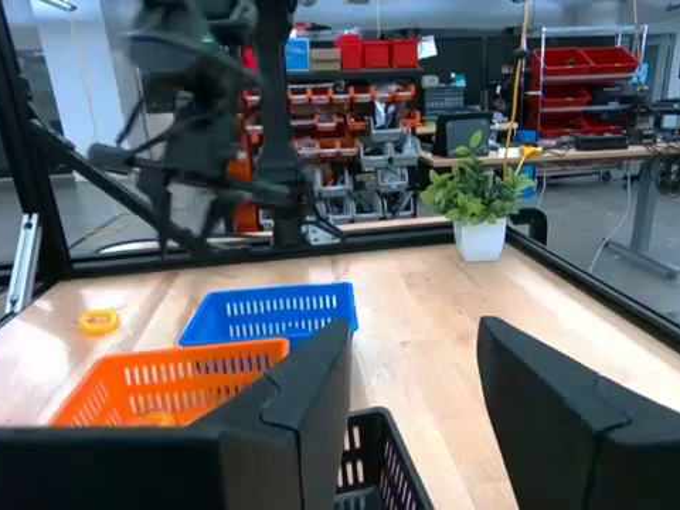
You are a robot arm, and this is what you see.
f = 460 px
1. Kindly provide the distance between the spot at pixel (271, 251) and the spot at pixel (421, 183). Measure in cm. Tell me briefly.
Somewhere around 190 cm.
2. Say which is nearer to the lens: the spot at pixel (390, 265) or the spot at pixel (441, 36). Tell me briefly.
It looks like the spot at pixel (390, 265) is nearer.
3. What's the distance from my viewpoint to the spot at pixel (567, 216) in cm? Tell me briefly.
386 cm from the camera.
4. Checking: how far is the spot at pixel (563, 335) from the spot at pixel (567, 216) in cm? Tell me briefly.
approx 385 cm
